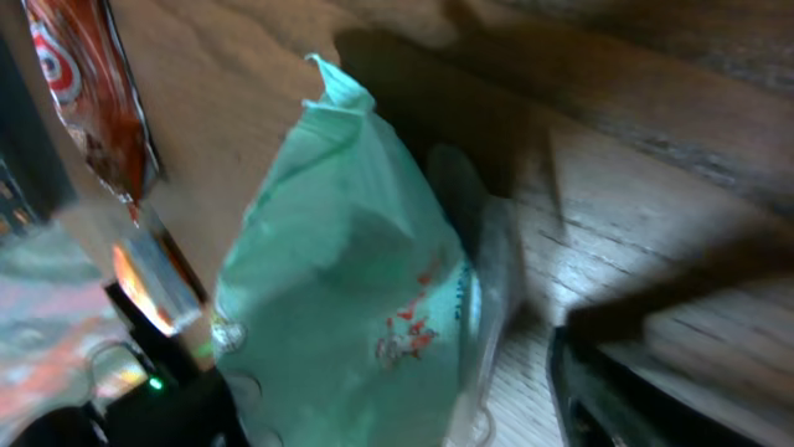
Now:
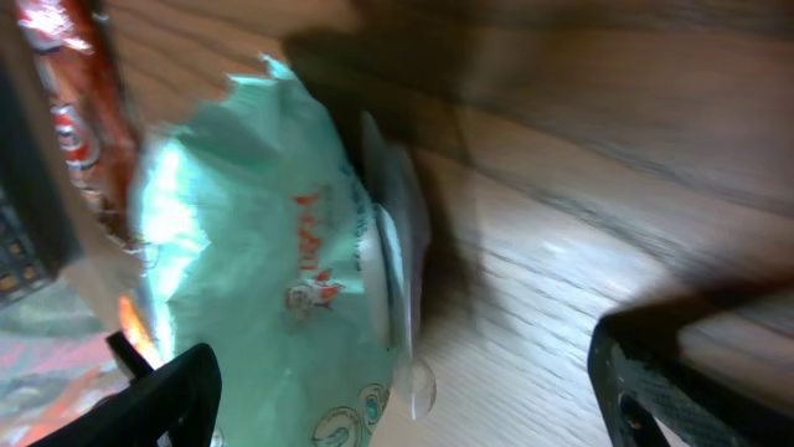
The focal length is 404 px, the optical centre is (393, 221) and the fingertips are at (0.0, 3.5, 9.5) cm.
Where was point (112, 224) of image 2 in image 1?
[100, 166]
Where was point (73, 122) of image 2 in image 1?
[51, 46]
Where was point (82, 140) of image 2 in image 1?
[60, 67]
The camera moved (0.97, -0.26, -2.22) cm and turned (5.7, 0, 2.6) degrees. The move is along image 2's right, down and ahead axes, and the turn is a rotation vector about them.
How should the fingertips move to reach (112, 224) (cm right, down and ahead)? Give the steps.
Same point in image 1: (100, 166)
Lens distortion: small
Corrected for the turn = (100, 166) rotated by (-5.7, 0, -2.6) degrees = (101, 220)
Parallax in x = 101 − 112 = -11 px
Pixels from centre = 101 − 393 = -292 px
Depth = (focal length × move right − pixels from centre × move ahead) / parallax = (404 × 0.97 − (-292) × (-2.22)) / (-11) = (391.88 − 648.24) / (-11) = -256.36 / (-11) = 23.3 cm
Right of the camera ≈ -16.4 cm
Down from the camera ≈ 0.1 cm
Offset = (right, down, depth) − fingertips = (-16.4, 0.1, 23.3) − (0.0, 3.5, 9.5) = (-16.4, -3.4, 13.8) cm
Would the fingertips close on that exact spot? no
